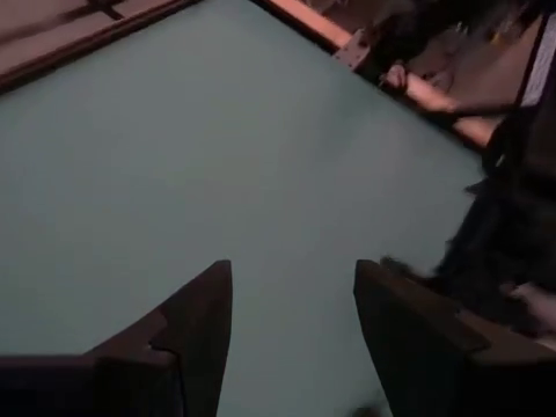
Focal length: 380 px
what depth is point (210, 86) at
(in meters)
The camera is 0.617 m from point (210, 86).

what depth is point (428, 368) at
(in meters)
The camera is 0.069 m from point (428, 368).

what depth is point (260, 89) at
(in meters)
The camera is 0.658 m from point (260, 89).

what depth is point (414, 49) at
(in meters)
The camera is 0.686 m from point (414, 49).

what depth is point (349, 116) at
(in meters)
The camera is 0.705 m from point (349, 116).

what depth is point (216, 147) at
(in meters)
The camera is 0.548 m from point (216, 147).

